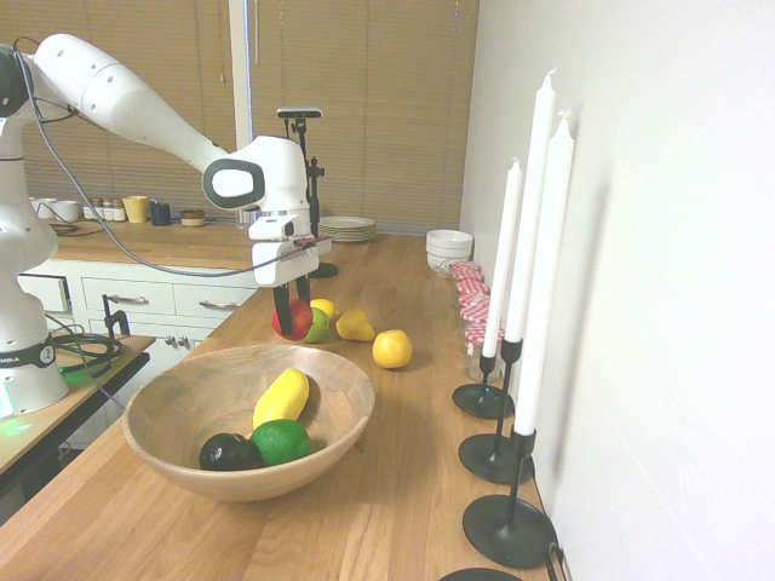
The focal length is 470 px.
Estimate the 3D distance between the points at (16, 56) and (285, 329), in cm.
59.9
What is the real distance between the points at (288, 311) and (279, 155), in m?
0.269
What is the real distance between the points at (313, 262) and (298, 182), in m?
0.171
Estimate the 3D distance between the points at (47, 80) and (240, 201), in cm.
35.6
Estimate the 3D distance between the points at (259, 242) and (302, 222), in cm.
8.6
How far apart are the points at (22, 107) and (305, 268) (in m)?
0.528
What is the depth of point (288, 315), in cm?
84.4
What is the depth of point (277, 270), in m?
0.790
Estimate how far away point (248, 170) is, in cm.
78.7
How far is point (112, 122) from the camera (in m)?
0.784
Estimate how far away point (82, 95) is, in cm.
76.1
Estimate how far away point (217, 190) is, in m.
0.795
